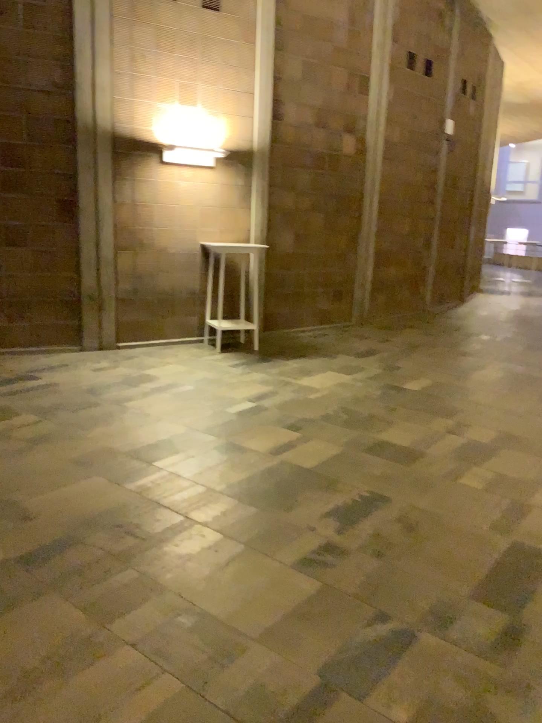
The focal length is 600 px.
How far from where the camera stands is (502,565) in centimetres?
264

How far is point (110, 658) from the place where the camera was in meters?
2.00

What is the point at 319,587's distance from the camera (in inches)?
95.6

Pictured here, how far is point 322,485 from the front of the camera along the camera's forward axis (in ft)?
11.0

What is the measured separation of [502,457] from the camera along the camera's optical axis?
3859mm

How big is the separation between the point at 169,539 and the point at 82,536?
39 cm

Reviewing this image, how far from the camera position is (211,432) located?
412 centimetres

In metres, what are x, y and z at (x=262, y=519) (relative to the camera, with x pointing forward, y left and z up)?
(2.95, 0.04, -0.82)

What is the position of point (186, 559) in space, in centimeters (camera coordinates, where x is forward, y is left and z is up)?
(258, 36, -88)

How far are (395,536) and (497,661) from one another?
82 centimetres

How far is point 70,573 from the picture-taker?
2.44m

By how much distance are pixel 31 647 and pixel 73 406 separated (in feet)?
8.55

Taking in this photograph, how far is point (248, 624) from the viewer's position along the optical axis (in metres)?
2.19

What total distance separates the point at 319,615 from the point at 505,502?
4.86 ft

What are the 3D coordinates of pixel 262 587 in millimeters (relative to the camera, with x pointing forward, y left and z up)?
(2416, 30, -940)

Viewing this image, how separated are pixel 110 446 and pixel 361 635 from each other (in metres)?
2.15

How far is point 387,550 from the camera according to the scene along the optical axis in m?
2.71
